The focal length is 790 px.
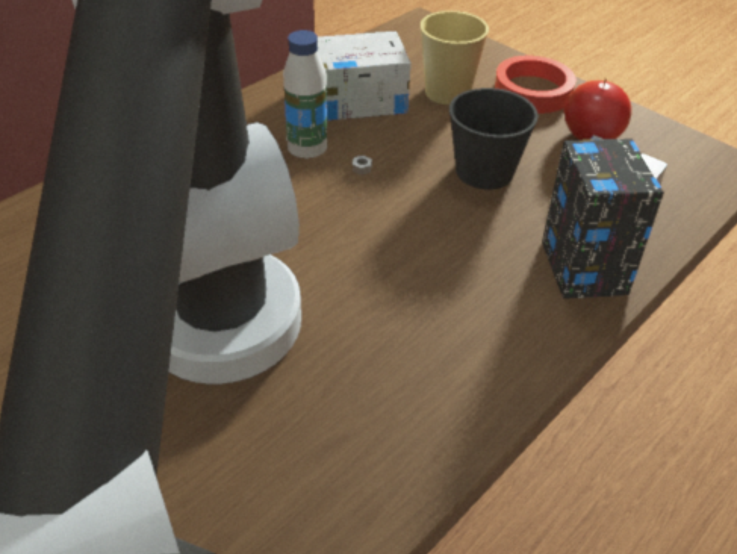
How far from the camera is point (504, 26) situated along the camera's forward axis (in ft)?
7.881

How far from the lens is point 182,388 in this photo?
0.646m

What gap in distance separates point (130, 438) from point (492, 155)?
511 millimetres

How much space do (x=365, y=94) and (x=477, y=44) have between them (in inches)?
5.54

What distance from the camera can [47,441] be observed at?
1.202ft

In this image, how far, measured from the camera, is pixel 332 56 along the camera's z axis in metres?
0.888

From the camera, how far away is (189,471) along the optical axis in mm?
594

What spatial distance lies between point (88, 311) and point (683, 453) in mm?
1198

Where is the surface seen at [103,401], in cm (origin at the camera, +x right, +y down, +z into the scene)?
(-12.3, 5.7, 37.6)

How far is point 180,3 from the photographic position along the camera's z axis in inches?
17.49

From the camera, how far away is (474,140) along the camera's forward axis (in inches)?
30.68

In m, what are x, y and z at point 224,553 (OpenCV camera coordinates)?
(-0.097, 0.185, 0.551)

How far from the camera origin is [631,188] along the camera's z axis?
2.103 feet

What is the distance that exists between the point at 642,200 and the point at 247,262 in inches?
12.78
